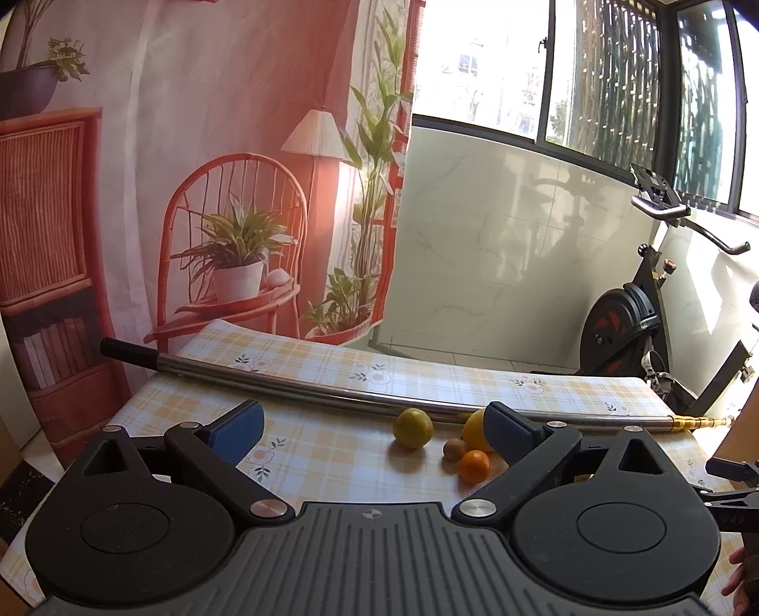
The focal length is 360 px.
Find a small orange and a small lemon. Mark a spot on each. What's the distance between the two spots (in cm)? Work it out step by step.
Small orange: at (475, 463), depth ≈ 35.6 cm
Small lemon: at (412, 429), depth ≈ 39.3 cm
Offset in the image plane ≈ 7.4 cm
Depth offset = 39.3 - 35.6 = 3.7 cm
Straight-line distance = √(offset in the image plane² + depth offset²) = √(7.4² + 3.7²) = 8.3 cm
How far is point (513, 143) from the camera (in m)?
1.30
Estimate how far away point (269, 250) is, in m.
0.82
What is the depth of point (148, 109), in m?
0.44
